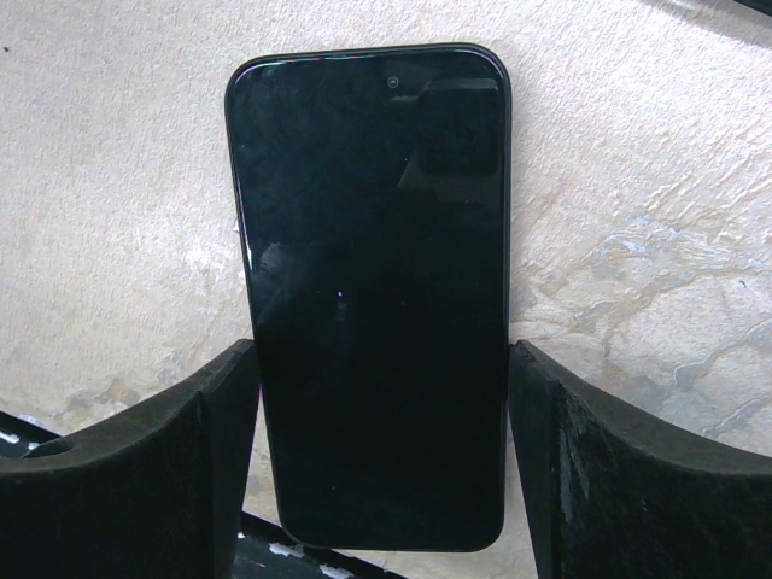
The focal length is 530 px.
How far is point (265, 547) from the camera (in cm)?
18.2
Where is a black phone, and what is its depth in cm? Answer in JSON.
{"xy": [368, 129], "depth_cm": 12.9}
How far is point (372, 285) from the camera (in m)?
0.140
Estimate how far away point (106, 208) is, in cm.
16.0
